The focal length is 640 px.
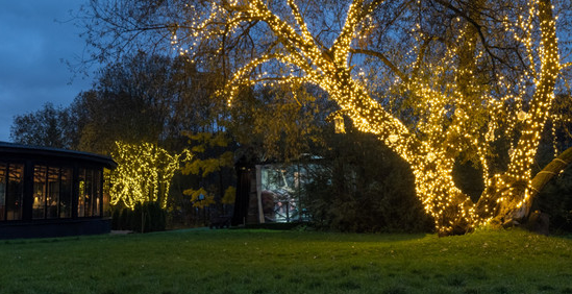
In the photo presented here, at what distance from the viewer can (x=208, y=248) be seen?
1296 cm

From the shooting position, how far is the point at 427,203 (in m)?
13.5

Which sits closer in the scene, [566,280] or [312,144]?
[566,280]

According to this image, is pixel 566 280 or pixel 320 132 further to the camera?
pixel 320 132

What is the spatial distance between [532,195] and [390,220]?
606 cm

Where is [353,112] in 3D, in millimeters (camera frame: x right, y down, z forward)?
(1199, -669, 12329)

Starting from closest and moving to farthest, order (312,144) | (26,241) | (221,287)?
1. (221,287)
2. (26,241)
3. (312,144)

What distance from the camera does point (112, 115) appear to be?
1190 inches

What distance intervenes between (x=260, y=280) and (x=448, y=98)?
6.58 metres

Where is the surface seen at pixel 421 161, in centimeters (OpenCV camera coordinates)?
(249, 23, 1300)

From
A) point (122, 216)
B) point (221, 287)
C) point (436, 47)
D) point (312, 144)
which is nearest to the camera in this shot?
point (221, 287)

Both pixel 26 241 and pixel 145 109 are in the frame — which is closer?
pixel 26 241

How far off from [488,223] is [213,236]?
7643 mm

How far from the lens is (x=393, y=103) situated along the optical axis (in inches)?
577

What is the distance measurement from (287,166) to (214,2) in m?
10.6

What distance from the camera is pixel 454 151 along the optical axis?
1324 cm

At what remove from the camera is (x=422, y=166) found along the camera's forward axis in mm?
13069

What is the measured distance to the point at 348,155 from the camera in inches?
780

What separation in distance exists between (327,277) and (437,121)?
5.87 m

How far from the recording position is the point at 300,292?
659 centimetres

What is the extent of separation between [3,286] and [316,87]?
8089 millimetres

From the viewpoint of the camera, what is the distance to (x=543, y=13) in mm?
11424

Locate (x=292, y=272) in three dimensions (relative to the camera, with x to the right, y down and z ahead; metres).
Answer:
(0.04, 1.55, 8.34)
